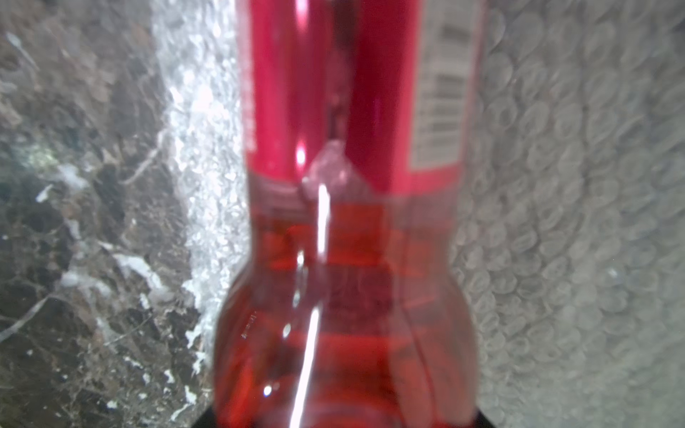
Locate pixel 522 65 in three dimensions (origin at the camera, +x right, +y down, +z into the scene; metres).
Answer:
(0.053, -0.040, 0.070)

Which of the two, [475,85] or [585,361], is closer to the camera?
[475,85]

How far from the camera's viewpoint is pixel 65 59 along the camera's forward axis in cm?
6.9

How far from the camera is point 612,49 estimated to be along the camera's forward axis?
0.226 feet

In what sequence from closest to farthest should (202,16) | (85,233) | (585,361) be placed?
1. (202,16)
2. (85,233)
3. (585,361)

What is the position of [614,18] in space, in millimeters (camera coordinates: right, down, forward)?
(75, -50, 66)

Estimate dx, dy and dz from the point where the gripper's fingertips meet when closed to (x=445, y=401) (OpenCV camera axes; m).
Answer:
(0.045, 0.026, 0.009)

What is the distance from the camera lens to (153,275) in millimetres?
96

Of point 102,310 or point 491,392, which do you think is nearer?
point 102,310

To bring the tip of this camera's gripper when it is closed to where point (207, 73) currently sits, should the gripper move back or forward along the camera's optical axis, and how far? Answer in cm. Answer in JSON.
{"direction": "back", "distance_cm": 2.5}

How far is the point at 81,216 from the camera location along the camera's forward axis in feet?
0.285

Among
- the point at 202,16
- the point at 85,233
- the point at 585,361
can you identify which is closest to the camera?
the point at 202,16

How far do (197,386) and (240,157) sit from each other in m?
0.115

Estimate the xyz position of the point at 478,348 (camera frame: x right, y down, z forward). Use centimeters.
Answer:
(6.4, 6.0, 11.2)

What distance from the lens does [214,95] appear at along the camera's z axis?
0.072m

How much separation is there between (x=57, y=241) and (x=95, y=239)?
15mm

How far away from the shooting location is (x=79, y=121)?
75mm

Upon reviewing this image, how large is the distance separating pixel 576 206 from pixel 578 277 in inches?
1.24

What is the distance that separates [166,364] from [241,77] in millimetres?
126

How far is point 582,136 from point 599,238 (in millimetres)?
41

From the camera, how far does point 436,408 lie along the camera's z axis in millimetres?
89

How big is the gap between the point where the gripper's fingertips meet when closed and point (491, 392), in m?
0.089

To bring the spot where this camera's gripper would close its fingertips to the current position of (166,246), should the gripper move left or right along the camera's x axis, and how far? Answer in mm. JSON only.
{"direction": "left", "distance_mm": 67}

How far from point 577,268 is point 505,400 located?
3.05 inches

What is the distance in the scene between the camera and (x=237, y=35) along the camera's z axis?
67 mm

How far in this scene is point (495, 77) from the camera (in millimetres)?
71
